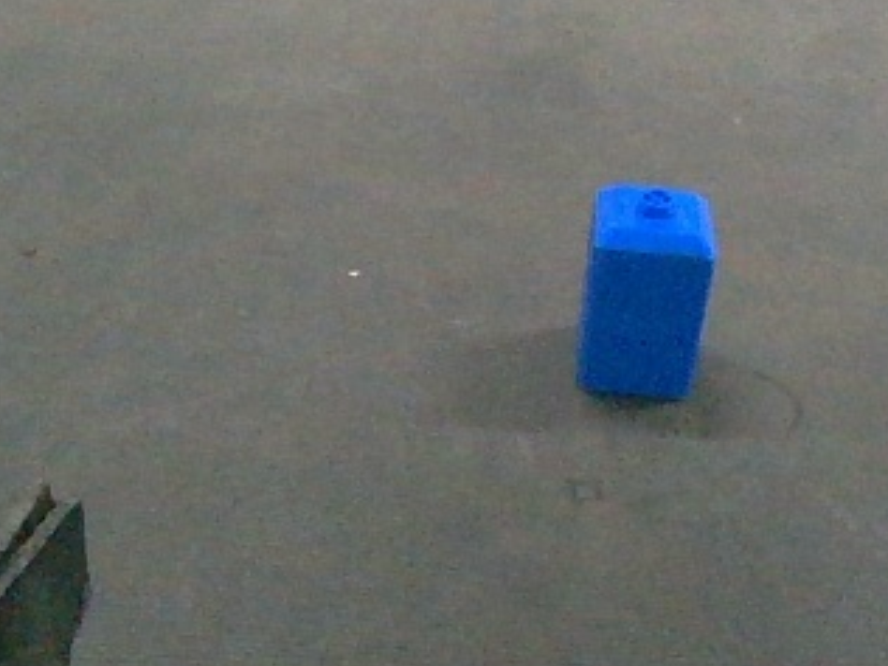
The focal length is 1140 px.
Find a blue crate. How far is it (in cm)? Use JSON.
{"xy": [653, 251], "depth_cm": 41.3}
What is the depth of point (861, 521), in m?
0.394
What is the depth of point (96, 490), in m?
0.391
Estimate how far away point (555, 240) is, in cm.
55.1
